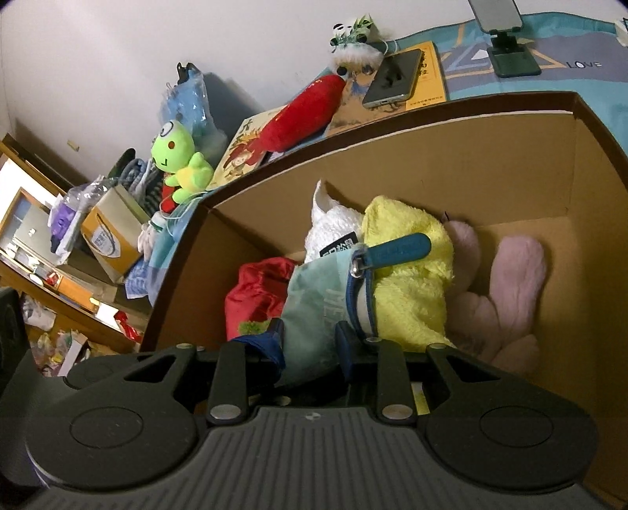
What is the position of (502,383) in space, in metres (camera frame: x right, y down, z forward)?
(0.053, 0.035, 0.064)

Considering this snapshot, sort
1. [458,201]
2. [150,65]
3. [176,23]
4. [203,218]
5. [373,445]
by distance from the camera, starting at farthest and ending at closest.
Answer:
[150,65], [176,23], [203,218], [458,201], [373,445]

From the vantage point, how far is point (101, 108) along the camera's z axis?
746 mm

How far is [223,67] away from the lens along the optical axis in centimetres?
55.7

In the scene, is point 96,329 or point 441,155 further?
point 96,329

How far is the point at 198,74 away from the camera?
536mm

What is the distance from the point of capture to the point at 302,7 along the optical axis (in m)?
0.392

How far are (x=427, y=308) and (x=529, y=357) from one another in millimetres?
74

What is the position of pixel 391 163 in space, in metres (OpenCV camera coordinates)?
(0.053, -0.064, 0.188)

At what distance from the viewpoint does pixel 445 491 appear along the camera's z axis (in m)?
0.035

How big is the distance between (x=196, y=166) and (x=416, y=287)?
54.7 centimetres

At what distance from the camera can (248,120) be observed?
1.932ft

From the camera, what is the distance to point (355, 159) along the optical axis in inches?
7.64

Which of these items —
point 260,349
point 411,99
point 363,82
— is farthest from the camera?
point 363,82

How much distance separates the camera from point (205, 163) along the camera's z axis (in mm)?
558

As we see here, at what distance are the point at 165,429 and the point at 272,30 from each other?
0.637 m

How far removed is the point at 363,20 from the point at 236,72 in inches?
12.81

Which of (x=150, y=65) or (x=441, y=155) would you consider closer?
(x=441, y=155)

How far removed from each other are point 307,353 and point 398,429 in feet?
0.257

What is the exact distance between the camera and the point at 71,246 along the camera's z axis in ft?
2.310

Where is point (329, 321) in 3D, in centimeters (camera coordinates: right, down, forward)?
(0.7, 3.1, 13.7)

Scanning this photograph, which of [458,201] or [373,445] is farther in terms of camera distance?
[458,201]

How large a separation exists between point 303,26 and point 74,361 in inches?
85.21
